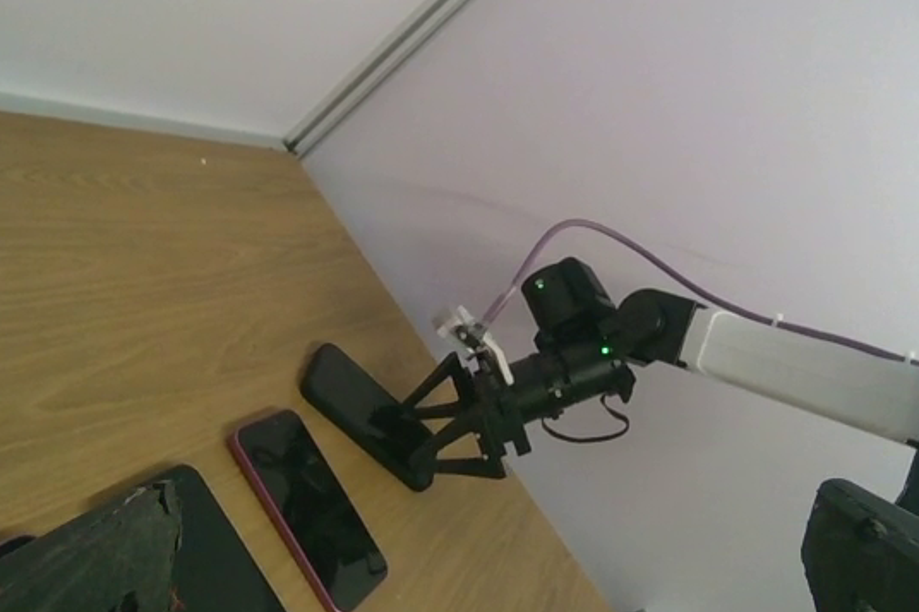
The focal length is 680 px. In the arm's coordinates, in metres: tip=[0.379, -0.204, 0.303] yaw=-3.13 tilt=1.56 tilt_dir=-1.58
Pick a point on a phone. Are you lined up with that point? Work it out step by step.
Phone: pixel (307, 504)
Spot straight below the gripper: below the picture
Offset right in the picture ≈ 0.120 m
Offset up in the picture ≈ 0.283 m
Picture right, in the arm's axes = (cos(yaw), sin(yaw)) = (cos(-3.13), sin(-3.13)) = (-1.000, -0.012)
Picture up, in the arm's axes = (-sin(yaw), cos(yaw)) = (0.012, -1.000)
Move = offset right * picture right + offset up * picture up = 0.120 * (-1.000, -0.012) + 0.283 * (0.012, -1.000) = (-0.117, -0.284) m
Goal = tip + move = (0.379, -0.204) + (-0.117, -0.284) = (0.262, -0.488) m
Distance to move = sqrt((-0.117)^2 + (-0.284)^2) = 0.307 m
Lined up (within 0.02 m)? 0.307 >= 0.02, so no
